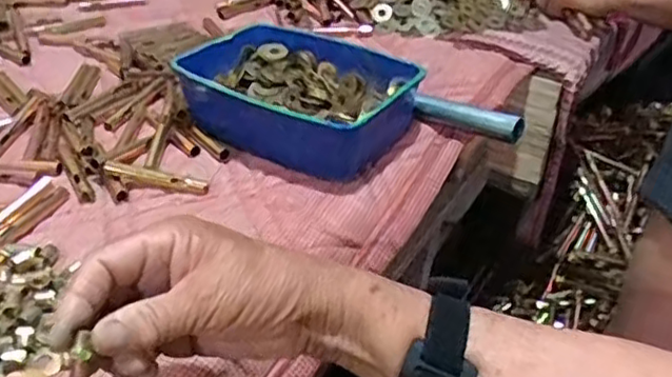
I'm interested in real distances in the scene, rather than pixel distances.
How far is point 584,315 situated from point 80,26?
81.5 centimetres

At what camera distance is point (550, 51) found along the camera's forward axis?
2.728ft

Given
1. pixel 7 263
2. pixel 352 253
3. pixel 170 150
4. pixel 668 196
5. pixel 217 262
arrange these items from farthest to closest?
pixel 668 196, pixel 170 150, pixel 352 253, pixel 7 263, pixel 217 262

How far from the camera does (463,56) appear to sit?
0.784m

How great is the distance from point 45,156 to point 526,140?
557mm

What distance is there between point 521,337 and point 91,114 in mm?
468

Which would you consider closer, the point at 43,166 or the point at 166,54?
the point at 43,166

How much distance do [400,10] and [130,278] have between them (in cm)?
61.3

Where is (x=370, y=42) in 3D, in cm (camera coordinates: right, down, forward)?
(4.2, -17.8, 82.1)

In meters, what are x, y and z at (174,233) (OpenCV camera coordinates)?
(-0.081, 0.022, 0.338)

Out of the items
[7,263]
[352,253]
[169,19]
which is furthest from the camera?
[169,19]

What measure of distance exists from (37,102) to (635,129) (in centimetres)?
86.9

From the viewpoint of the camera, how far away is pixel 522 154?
33.91 inches

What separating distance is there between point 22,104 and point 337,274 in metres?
0.437

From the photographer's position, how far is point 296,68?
0.669 m

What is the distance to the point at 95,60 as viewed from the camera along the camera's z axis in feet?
2.459

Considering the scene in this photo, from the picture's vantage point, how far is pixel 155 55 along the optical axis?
75.6 cm

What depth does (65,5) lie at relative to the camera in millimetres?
864

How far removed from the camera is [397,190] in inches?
22.90

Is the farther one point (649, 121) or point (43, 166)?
point (649, 121)

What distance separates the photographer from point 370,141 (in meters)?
0.611

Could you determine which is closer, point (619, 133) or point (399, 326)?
point (399, 326)

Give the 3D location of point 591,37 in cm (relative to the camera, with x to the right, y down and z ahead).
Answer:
(34.5, -20.4, 91.1)
